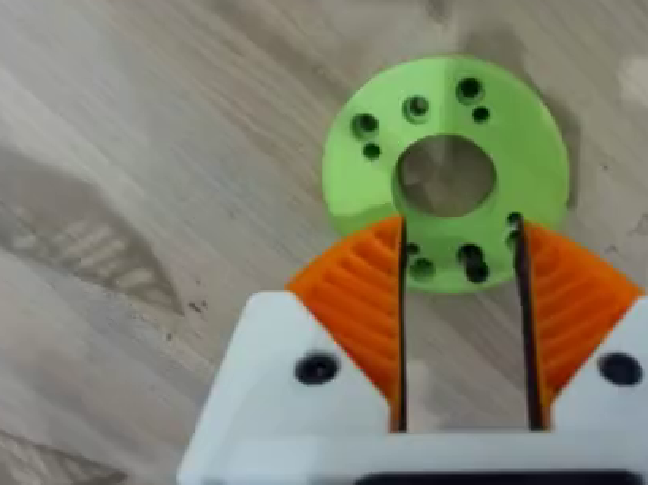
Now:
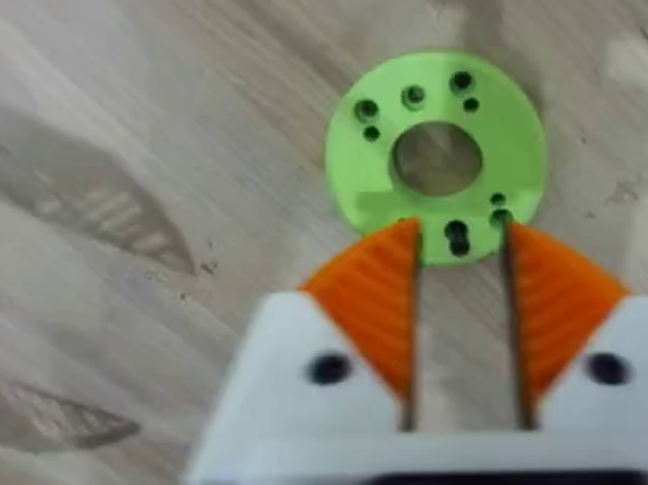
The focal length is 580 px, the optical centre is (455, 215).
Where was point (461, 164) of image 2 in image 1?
[474, 187]
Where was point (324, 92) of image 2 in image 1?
[319, 115]
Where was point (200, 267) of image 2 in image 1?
[187, 305]
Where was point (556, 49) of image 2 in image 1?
[574, 67]
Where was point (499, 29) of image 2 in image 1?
[511, 46]
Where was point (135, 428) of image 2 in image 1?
[120, 478]
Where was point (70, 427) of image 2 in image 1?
[50, 476]
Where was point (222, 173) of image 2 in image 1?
[210, 204]
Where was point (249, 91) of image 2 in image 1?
[238, 115]
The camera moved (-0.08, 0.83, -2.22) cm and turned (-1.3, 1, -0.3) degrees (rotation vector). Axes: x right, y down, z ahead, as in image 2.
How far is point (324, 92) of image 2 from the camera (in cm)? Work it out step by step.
Match in image 1: (319, 115)
Lens distortion: small
Corrected for the turn = (319, 115) rotated by (1.3, -1, 0.3) degrees = (308, 100)
Parallax in x = 308 - 324 = -16 px
Pixels from centre = 308 - 455 = -147 px
Depth = (focal length * move right - pixels from centre * move ahead) / parallax = (580 * (-0.08) - (-147) * (-2.22)) / (-16) = (-46.4 - 326.34) / (-16) = -372.74 / (-16) = 23.3 cm
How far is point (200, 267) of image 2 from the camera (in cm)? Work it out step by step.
Match in image 1: (187, 305)
Lens distortion: small
Corrected for the turn = (187, 305) rotated by (1.3, -1, 0.3) degrees = (175, 291)
Parallax in x = 175 - 200 = -25 px
Pixels from centre = 175 - 455 = -280 px
Depth = (focal length * move right - pixels from centre * move ahead) / parallax = (580 * (-0.08) - (-280) * (-2.22)) / (-25) = (-46.4 - 621.6) / (-25) = -668 / (-25) = 26.7 cm
